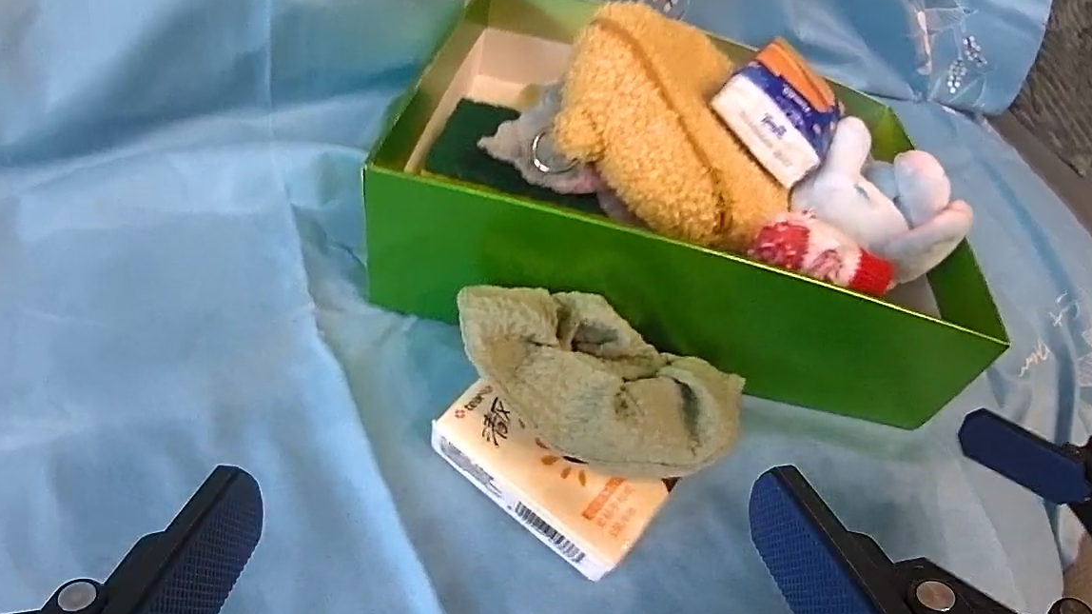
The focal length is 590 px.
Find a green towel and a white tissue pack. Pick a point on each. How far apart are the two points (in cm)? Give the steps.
Green towel: pixel (599, 383), depth ~ 17.2 cm
White tissue pack: pixel (569, 506), depth ~ 17.0 cm
Gap across the image ~ 3.9 cm
Depth gap = 17.2 - 17.0 = 0.2 cm
Distance = sqrt(gap across the image**2 + depth gap**2) = sqrt(3.9**2 + 0.2**2) = 3.9 cm
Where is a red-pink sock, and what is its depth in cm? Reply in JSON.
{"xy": [820, 245], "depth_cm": 19.3}
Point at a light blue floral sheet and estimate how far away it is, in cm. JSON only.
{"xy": [87, 76], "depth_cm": 23.0}
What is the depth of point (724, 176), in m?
0.214
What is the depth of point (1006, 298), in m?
0.340
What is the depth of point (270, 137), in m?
0.289
